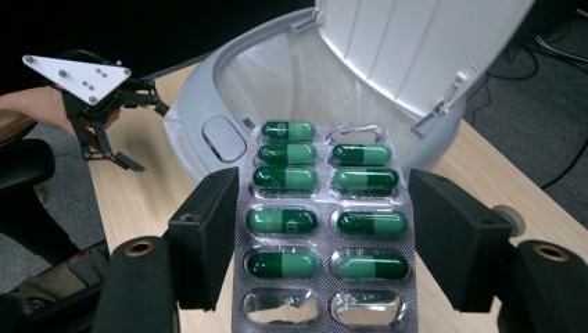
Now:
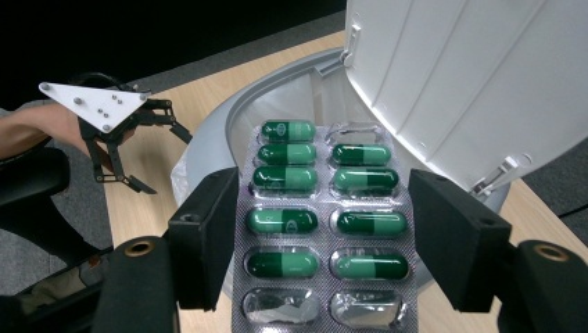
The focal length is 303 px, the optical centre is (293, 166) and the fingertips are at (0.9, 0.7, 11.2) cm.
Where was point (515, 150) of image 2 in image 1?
[463, 65]
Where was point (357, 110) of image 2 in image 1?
[331, 67]
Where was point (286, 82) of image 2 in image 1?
[265, 39]
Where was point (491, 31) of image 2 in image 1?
out of view
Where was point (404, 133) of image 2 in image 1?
[373, 78]
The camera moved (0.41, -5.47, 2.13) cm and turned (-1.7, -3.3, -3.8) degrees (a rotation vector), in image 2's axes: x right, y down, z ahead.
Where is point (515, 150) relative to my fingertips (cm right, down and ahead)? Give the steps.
In image 1: (463, 65)
Lens distortion: small
Without the rotation = (463, 65) rotated by (1.7, 3.3, 3.8) degrees = (496, 64)
Parallax in y = 64 − 150 = -86 px
Pixels from centre = 64 − 166 = -102 px
Depth = (focal length × move down − pixels from centre × move ahead) ÷ parallax = (303 × (-5.47) − (-102) × 2.13) ÷ (-86) = (-1657.41 − (-217.26)) ÷ (-86) = -1440.15 ÷ (-86) = 16.7 cm
Right of the camera ≈ 12.4 cm
Down from the camera ≈ -0.9 cm
Offset = (right, down, depth) − fingertips = (12.4, -0.9, 16.7) − (0.9, 0.7, 11.2) = (11.5, -1.6, 5.5) cm
Would closing now pinch that exact spot? no
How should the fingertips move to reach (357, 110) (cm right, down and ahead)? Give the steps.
In image 1: (331, 67)
Lens distortion: small
Without the rotation = (331, 67) rotated by (1.7, 3.3, 3.8) degrees = (356, 59)
Parallax in y = 59 − 110 = -51 px
Pixels from centre = 59 − 166 = -107 px
Depth = (focal length × move down − pixels from centre × move ahead) ÷ parallax = (303 × (-5.47) − (-107) × 2.13) ÷ (-51) = (-1657.41 − (-227.91)) ÷ (-51) = -1429.5 ÷ (-51) = 28.0 cm
Right of the camera = (x − centre x) × depth ÷ focal length = (357 − 293) × 28.0 ÷ 303 = 5.9 cm
Down from the camera = (y − centre y) × depth ÷ focal length = (110 − 166) × 28.0 ÷ 303 = -5.2 cm
Offset = (right, down, depth) − fingertips = (5.9, -5.2, 28.0) − (0.9, 0.7, 11.2) = (5.0, -5.9, 16.8) cm
Would closing now pinch that exact spot? no
